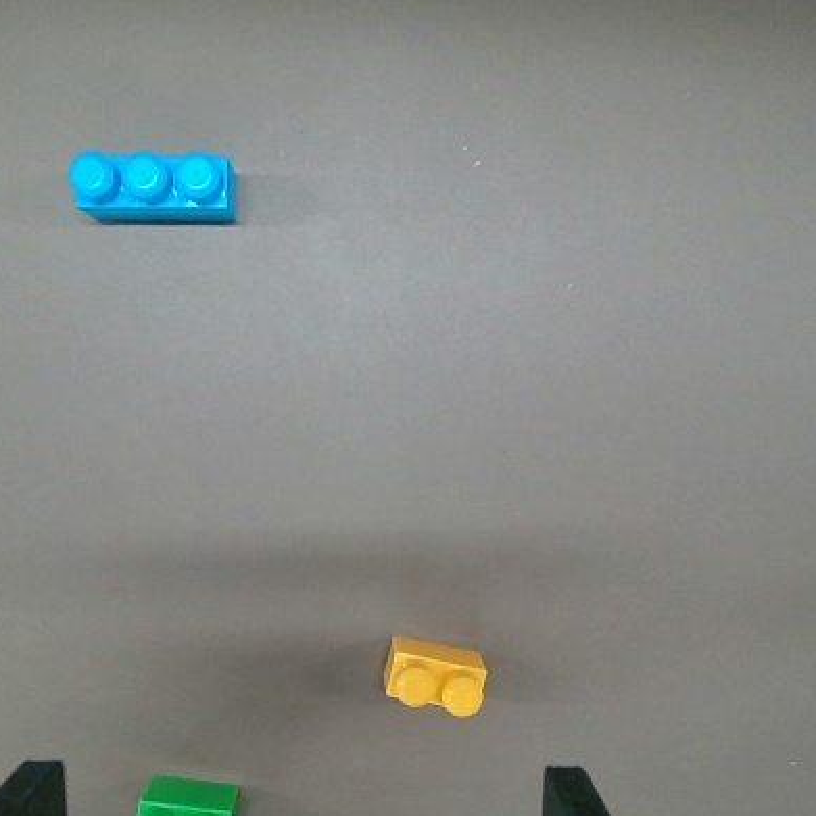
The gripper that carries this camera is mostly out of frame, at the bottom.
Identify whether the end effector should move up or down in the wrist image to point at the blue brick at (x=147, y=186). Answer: Up.
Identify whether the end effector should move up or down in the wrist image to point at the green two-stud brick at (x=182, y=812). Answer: Down.
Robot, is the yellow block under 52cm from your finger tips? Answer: Yes.
